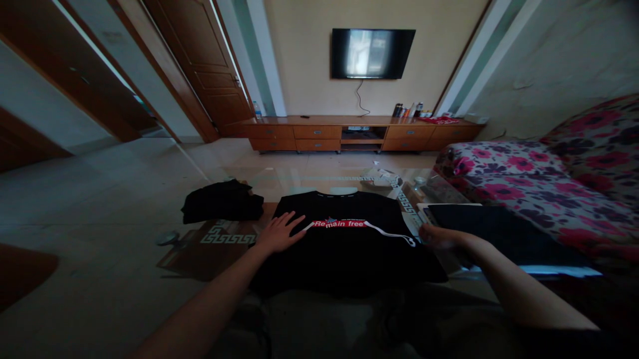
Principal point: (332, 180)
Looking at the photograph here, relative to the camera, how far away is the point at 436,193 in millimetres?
1029

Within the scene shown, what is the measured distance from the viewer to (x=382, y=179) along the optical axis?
3.203 ft

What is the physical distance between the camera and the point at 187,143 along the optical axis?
6.287ft

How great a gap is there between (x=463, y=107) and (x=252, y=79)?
203.0 cm

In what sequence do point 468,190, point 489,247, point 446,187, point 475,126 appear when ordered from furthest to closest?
point 475,126, point 446,187, point 468,190, point 489,247

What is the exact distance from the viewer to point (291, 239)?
1.433 ft

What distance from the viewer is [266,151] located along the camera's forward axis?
1.71 m

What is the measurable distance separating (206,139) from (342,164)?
5.416 ft

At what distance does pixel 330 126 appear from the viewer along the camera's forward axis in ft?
4.79

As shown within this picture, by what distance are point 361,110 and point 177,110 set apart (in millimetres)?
1899

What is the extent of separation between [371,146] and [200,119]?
1.89m

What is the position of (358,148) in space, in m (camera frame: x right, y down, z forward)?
(0.289, -0.460, 1.696)

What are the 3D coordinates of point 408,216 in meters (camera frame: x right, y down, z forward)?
(0.266, 0.164, 0.536)

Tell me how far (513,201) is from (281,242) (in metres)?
0.92

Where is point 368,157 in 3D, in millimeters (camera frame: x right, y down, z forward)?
(386, -328, 1646)

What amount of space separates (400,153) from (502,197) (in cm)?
118.0

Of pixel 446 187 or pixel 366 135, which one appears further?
pixel 366 135

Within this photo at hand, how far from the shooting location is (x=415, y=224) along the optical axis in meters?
0.51

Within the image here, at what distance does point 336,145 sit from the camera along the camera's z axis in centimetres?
160.6

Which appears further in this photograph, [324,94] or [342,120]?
[342,120]

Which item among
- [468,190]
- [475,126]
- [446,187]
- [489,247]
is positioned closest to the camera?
[489,247]

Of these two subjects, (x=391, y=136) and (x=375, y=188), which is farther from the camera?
(x=391, y=136)

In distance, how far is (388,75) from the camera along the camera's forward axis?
5.31 metres
